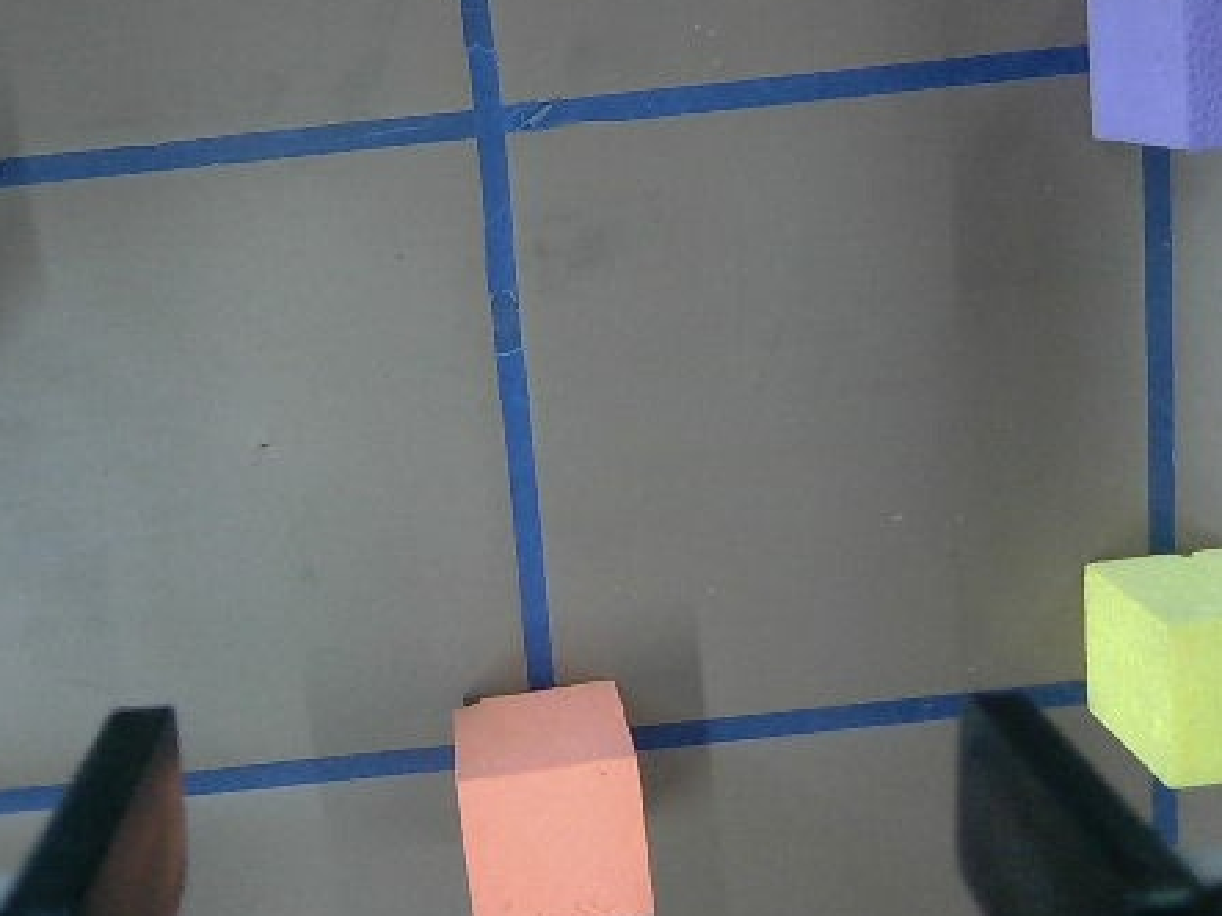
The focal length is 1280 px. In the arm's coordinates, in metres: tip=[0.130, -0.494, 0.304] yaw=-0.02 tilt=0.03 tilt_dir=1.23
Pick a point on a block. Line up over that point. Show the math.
Block: at (550, 790)
Going straight down, the gripper lands at: (494, 357)
Error right in the picture ≈ 0.015 m
Error up in the picture ≈ -0.141 m
Picture right, in the arm's axes = (cos(yaw), sin(yaw)) = (cos(-0.02), sin(-0.02)) = (1.000, -0.020)
Picture up, in the arm's axes = (-sin(yaw), cos(yaw)) = (0.020, 1.000)
Move = error right × picture right + error up × picture up = 0.015 × (1.000, -0.020) + (-0.141) × (0.020, 1.000) = (0.012, -0.141) m
New position = tip + move = (0.130, -0.494) + (0.012, -0.141) = (0.142, -0.635) m
Distance to move = √(0.012² + (-0.141)²) = 0.142 m
Lined up already (within 0.02 m)? 0.142 ≥ 0.02, so no
